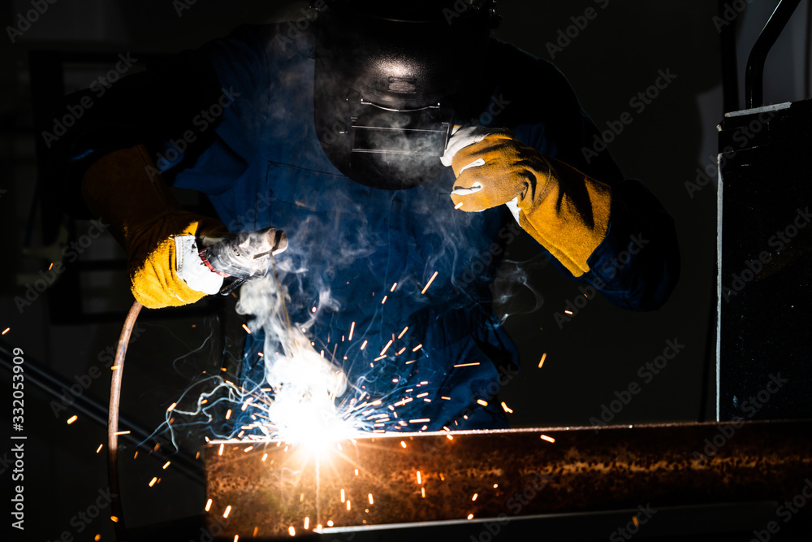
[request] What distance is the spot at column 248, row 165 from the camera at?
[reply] About 1152 millimeters
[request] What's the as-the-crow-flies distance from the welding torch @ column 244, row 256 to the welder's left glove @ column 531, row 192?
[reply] About 486 millimeters
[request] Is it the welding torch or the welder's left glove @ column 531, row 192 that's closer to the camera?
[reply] The welding torch
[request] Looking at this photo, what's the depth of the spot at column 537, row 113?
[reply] About 1222 millimeters
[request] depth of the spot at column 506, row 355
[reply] About 1220 millimeters
